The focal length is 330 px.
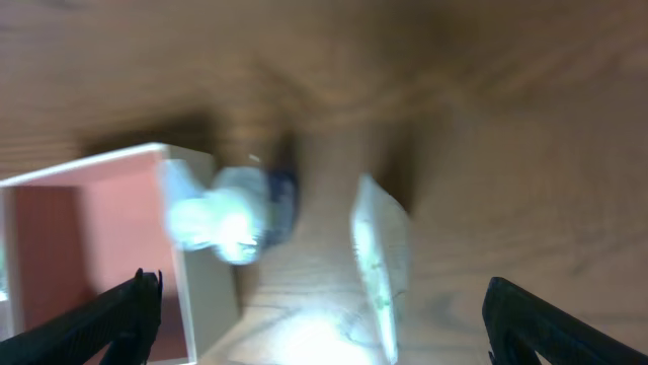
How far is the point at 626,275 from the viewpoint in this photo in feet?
0.961

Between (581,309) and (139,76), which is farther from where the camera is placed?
(139,76)

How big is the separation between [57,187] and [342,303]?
0.351m

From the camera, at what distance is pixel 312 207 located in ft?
1.147

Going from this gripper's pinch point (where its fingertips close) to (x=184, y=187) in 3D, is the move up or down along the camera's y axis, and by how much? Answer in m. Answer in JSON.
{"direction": "up", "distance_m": 0.031}

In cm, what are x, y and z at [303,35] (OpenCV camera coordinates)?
(-2.0, -15.9, 36.0)

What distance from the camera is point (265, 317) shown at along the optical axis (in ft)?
1.162

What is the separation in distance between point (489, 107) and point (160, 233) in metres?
0.382

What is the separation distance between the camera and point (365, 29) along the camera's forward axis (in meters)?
0.347

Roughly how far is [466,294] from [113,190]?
41.2cm

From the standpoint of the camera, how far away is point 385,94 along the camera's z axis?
13.40 inches

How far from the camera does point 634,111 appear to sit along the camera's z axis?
0.977 ft

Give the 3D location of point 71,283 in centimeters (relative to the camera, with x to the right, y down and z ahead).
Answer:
(-28.6, 11.7, 37.2)

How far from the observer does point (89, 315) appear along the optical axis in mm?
72

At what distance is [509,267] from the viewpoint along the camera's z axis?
12.25 inches

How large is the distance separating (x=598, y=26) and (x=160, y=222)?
1.622 feet

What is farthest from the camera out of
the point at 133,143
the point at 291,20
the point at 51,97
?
the point at 51,97

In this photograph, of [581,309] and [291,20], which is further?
[291,20]

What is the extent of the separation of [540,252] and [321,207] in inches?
8.41

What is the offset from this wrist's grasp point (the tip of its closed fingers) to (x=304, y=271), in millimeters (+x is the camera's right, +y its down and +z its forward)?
(-18, 61, 254)

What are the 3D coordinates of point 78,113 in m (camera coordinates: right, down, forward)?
(-0.306, -0.086, 0.411)

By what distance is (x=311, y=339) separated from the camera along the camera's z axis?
0.344 m

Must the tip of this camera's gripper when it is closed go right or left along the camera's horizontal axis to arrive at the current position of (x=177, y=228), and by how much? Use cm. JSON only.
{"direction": "left", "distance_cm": 9.0}

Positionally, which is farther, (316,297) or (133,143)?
(133,143)

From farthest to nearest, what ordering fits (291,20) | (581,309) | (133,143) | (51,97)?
(51,97), (133,143), (291,20), (581,309)

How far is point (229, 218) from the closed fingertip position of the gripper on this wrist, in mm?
148

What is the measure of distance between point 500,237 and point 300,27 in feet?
0.986
